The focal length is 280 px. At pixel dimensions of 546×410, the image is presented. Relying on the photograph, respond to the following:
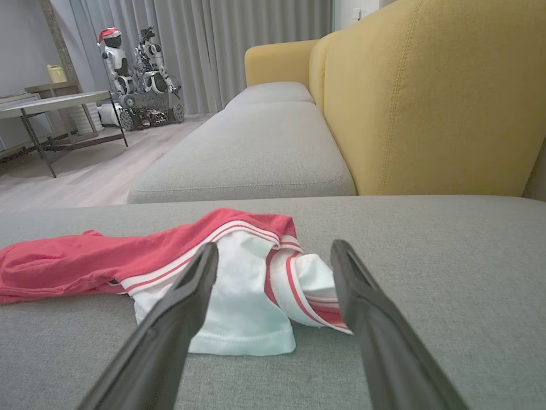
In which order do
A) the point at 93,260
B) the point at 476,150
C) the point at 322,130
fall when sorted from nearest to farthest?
the point at 93,260 → the point at 476,150 → the point at 322,130

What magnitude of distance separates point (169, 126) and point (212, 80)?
901 mm

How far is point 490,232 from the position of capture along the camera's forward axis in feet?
1.11

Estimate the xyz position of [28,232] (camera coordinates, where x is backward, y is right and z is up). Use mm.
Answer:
(-432, -391, -42)

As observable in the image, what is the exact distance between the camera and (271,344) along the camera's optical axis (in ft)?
0.68

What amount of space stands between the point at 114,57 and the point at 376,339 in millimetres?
4006

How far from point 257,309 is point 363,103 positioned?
1.827 feet

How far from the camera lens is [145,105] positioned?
317.3cm

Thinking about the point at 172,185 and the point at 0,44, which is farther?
the point at 0,44

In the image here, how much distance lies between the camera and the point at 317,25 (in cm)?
327.8

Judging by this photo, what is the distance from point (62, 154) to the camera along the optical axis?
2399 millimetres

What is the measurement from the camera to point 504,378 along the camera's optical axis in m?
0.18

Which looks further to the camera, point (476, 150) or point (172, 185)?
point (172, 185)

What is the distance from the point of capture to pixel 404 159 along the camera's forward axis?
53.6 cm

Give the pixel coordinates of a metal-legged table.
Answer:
(48, 102)

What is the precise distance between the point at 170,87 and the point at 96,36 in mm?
1215

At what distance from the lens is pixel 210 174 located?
0.67 meters

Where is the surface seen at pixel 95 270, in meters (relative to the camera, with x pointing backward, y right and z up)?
(-0.272, -0.178, -0.065)
